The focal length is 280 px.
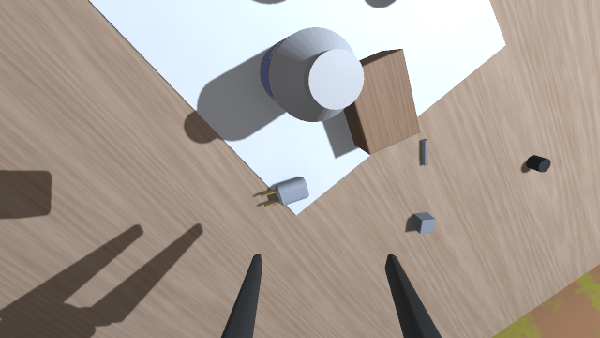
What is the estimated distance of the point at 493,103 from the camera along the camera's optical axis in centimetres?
33.6

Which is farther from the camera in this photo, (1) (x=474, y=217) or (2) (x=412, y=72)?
(1) (x=474, y=217)

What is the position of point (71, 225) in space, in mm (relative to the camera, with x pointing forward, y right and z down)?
(283, -230, 57)

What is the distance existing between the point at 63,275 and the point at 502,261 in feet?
1.904

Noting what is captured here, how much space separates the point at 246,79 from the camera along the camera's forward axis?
269 mm

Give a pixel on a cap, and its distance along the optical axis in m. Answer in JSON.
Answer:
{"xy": [538, 163], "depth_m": 0.362}

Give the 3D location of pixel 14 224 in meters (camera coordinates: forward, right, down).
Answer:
(0.272, -0.276, 0.054)

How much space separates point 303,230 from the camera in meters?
0.342

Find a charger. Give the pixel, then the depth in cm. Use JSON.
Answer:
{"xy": [289, 192], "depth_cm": 29.7}

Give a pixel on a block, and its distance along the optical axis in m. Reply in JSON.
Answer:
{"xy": [382, 103], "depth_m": 0.261}

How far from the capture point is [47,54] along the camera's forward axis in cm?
23.3

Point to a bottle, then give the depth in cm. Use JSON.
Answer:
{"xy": [322, 74], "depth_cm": 14.3}

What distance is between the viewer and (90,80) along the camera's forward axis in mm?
245

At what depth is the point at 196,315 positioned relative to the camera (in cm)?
35.2

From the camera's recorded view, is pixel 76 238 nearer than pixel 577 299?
Yes

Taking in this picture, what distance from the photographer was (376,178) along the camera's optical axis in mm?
338

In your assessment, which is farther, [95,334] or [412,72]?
[95,334]

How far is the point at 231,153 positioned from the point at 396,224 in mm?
229

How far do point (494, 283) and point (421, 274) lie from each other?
14.3 cm

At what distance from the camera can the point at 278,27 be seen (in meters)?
0.260

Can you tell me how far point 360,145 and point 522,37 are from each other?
0.224 metres
